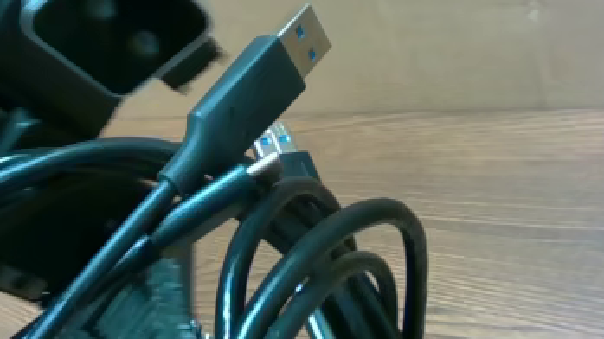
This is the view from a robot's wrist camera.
Q: From the camera, how far is the surface at (447, 101) in inches? Answer in a sentence.
A: I'd estimate 26.2 in.
Q: what is distance between the surface at (397, 64) and the surface at (591, 78)
(in inches) Tell me briefly.
A: approx 7.6 in
Q: What's the distance from my viewpoint to the surface at (591, 78) in inches? Tell me briefly.
A: Somewhere near 22.5 in.
Q: The surface at (397, 64) and the surface at (494, 262): which of them is farther from the lens? Answer in a sentence.
A: The more distant is the surface at (397, 64).
